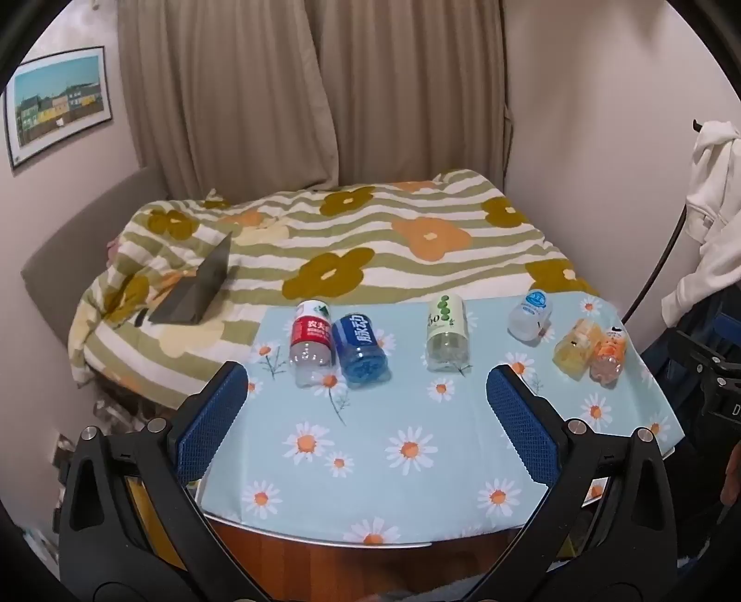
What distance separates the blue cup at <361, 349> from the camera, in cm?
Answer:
37.0
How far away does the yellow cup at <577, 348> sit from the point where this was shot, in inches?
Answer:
12.9
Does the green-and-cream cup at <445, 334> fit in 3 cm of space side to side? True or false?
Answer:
false
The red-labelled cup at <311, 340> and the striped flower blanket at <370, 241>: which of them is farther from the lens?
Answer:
striped flower blanket
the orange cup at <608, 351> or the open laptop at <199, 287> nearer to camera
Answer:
orange cup
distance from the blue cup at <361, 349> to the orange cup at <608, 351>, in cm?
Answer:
38.0
